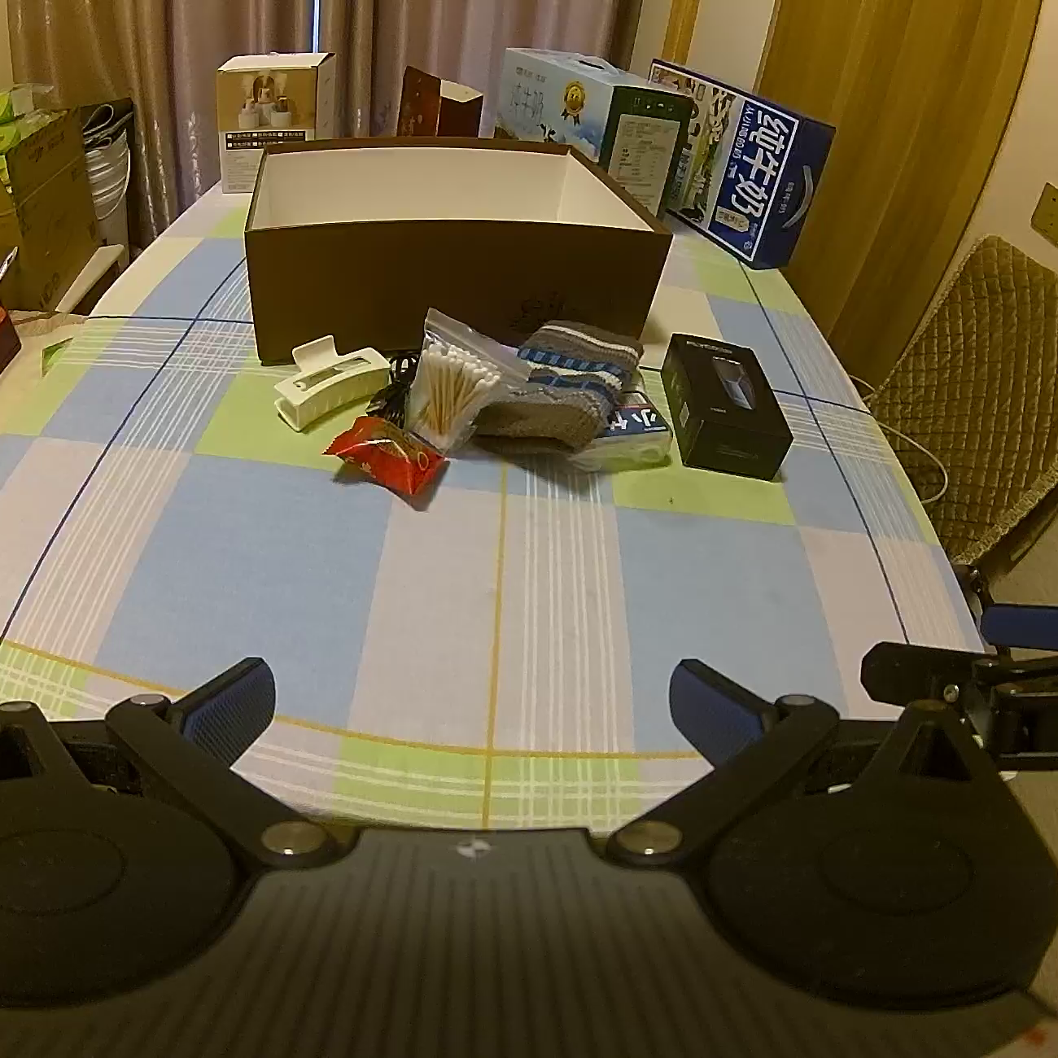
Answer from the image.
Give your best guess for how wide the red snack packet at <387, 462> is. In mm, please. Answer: It's about 35 mm across.
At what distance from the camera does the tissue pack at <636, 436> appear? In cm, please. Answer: The depth is 41.1 cm.
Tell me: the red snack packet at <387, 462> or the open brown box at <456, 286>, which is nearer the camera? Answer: That would be the red snack packet.
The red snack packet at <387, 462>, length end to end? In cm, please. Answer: I'd guess 6.6 cm.
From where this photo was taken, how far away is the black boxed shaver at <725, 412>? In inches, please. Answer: 16.4 in.
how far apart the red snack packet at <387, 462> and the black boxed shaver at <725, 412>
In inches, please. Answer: Approximately 9.7 in.
